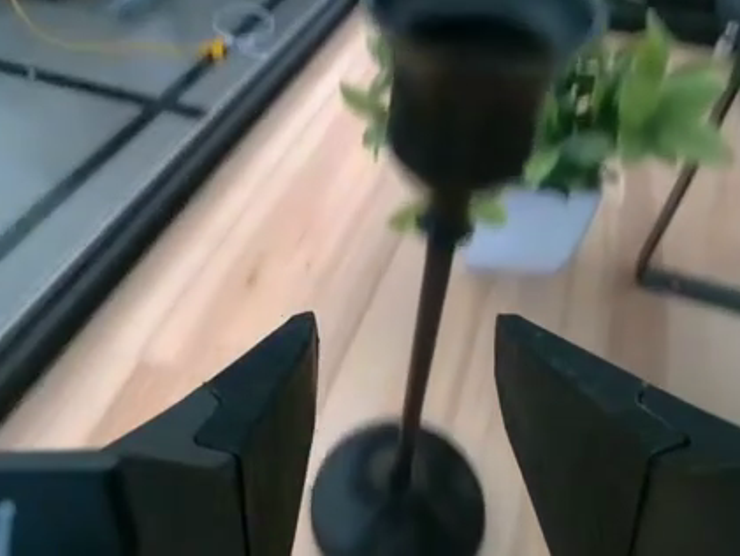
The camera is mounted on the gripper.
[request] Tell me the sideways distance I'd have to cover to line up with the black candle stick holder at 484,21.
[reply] right by 0.8 cm
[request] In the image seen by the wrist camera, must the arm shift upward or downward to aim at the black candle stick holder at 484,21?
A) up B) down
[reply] A) up
